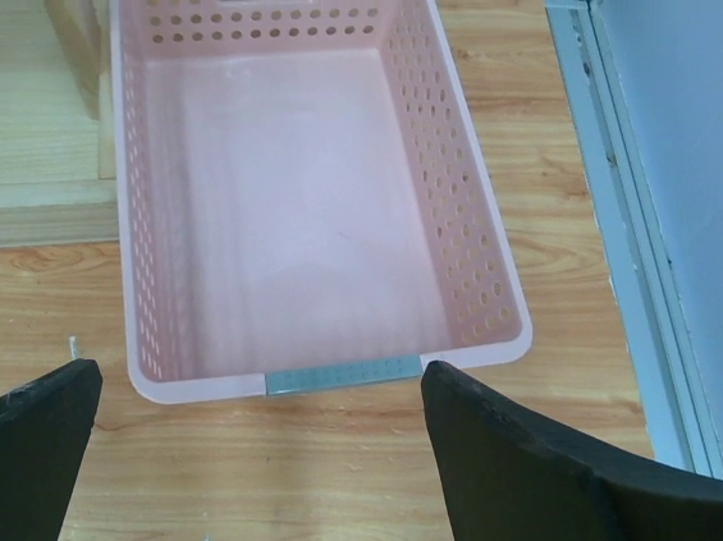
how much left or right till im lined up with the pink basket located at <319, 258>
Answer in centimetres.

right by 3.1

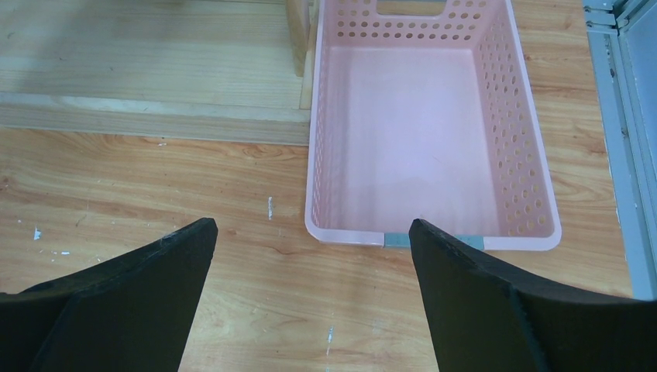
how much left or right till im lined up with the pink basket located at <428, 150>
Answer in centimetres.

right by 12.4

